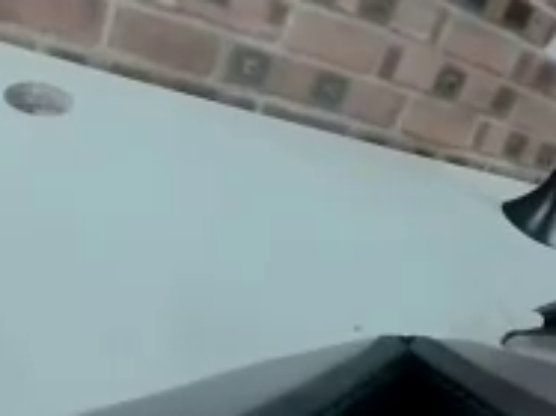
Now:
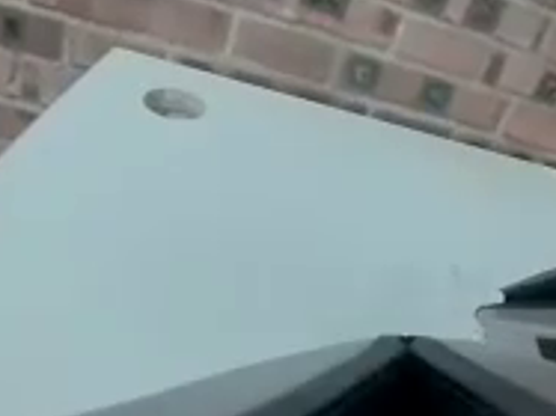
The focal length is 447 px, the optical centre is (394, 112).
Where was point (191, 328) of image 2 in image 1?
[34, 348]
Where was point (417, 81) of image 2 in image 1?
[309, 75]
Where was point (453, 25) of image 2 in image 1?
[346, 15]
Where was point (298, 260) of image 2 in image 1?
[161, 268]
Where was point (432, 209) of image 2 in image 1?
[319, 209]
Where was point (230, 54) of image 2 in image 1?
[106, 46]
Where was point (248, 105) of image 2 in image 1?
[122, 100]
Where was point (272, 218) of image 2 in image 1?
[135, 223]
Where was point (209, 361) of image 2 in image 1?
[52, 384]
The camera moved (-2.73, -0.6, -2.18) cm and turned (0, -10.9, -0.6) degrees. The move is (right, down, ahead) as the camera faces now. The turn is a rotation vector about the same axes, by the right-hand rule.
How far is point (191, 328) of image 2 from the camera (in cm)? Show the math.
Same point in image 1: (34, 348)
Lens distortion: too large to triangulate
Estimated depth ≈ 20.8 cm
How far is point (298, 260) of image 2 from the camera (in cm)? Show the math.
Same point in image 1: (161, 268)
Lens distortion: too large to triangulate
Estimated depth ≈ 28.5 cm
